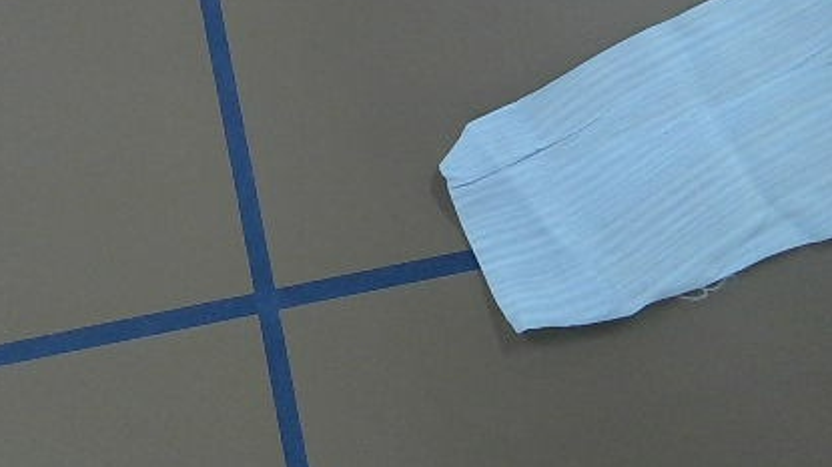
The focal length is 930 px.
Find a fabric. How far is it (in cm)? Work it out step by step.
Pixel: (774, 119)
Edges: (684, 12), (801, 243)
Span in pixels = sqrt((801 - 684)^2 + (243 - 12)^2) = 259 px
Real span: about 12.4 cm
Distance from the camera = focal length * real span / span in pixels = 930 * 12.4 / 259 = 44.5 cm
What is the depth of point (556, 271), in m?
0.44
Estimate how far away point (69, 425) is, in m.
0.43
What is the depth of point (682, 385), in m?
0.43
